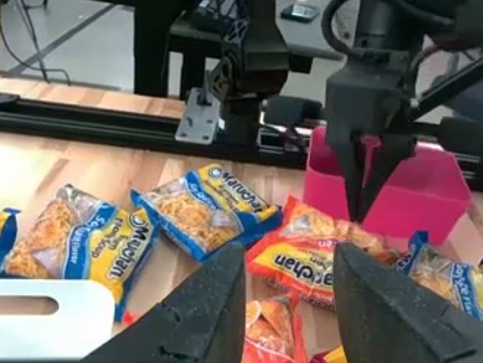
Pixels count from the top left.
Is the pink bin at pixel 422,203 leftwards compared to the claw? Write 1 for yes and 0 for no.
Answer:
0
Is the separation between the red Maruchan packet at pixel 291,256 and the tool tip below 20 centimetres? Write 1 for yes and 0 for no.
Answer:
0
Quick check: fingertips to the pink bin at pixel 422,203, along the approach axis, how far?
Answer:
Around 37 centimetres forward.
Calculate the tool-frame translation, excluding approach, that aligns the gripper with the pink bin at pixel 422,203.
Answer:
In the gripper frame, pointing the fingers straight at the pink bin at pixel 422,203 calls for a shift of 17 centimetres right and 14 centimetres down.
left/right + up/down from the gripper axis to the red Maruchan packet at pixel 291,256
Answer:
The gripper should go 3 centimetres right and 16 centimetres down.
